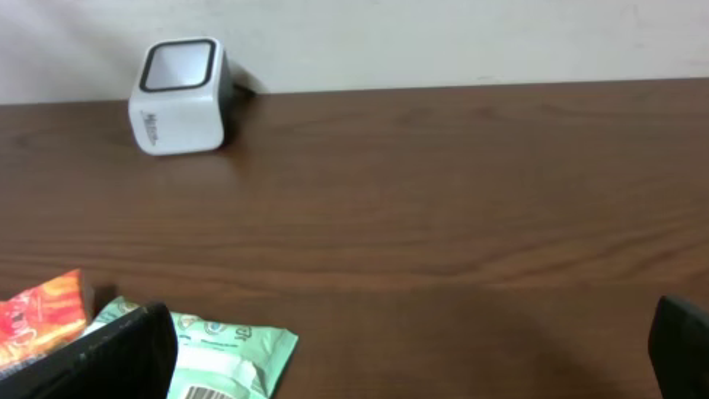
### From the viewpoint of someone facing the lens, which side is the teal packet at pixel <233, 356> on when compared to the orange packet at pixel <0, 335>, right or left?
Left

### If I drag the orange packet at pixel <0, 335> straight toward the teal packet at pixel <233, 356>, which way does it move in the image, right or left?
Right

